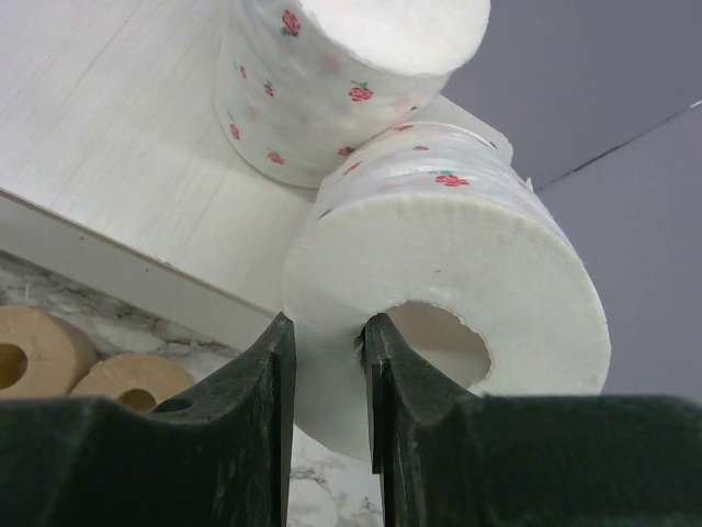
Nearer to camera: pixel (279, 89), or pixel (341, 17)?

Pixel (341, 17).

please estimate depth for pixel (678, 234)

46.7 cm.

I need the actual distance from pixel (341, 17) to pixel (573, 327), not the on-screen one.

12.8 cm.

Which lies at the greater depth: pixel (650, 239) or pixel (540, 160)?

Pixel (540, 160).

